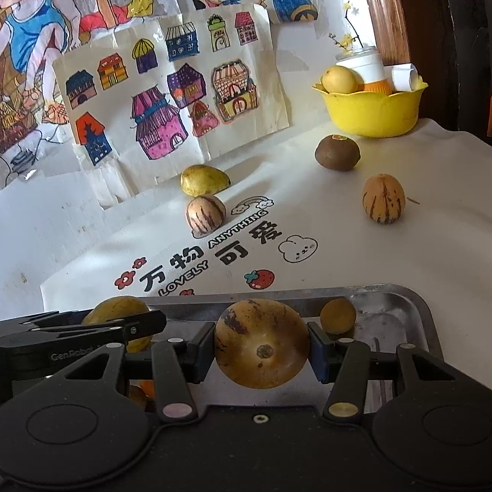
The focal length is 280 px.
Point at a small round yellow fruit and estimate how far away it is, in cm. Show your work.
Position in the image: (338, 315)
Edges: (320, 320), (356, 312)
Span in the image = √((356 - 320)² + (320 - 312)²) = 37 px
Physical span ≈ 2.8 cm
Distance = focal length × physical span / span in the image = 280 × 2.8 / 37 = 21.2 cm
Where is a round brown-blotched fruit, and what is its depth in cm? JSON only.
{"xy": [260, 340], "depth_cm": 11.3}
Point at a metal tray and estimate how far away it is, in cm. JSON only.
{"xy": [393, 316], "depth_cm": 20.9}
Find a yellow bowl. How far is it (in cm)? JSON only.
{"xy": [376, 115], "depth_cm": 38.3}
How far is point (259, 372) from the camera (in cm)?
11.2
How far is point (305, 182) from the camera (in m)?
0.39
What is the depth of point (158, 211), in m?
0.43
